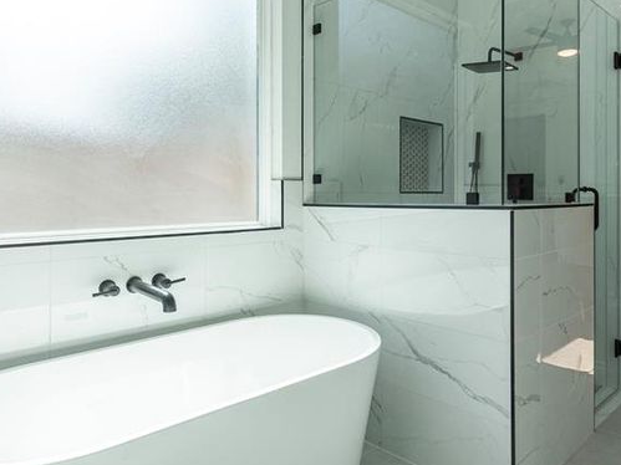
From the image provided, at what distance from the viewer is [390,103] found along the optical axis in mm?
2460

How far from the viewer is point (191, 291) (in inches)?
79.5

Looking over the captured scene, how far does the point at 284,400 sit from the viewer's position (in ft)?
4.54

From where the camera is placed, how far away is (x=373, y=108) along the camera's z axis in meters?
2.46

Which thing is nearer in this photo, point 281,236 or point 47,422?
point 47,422

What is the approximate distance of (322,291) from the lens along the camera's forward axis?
92.0 inches

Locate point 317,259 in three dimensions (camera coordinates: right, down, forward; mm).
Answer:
(41, 119, 2341)

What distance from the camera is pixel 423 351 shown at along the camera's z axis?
75.9 inches

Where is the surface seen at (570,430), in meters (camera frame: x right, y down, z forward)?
(1.07, 0.80, 2.01)

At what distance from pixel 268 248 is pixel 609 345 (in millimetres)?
1855

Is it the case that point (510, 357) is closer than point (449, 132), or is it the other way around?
point (510, 357)

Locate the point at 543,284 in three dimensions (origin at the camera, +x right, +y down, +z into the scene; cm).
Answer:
(87, 19, 179)

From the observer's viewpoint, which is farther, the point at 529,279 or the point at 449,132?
the point at 449,132

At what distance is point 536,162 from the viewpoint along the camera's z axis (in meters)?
1.96

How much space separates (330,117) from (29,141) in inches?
51.8

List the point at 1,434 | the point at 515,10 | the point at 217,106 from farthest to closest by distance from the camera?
1. the point at 217,106
2. the point at 515,10
3. the point at 1,434

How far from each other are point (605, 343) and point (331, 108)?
1868 mm

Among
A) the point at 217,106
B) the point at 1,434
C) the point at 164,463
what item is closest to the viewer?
the point at 164,463

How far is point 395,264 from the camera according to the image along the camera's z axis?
6.52 feet

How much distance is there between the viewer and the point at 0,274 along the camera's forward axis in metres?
1.58

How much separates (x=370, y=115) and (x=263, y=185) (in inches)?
26.4

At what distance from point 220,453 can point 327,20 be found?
1988mm

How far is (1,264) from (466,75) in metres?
2.02
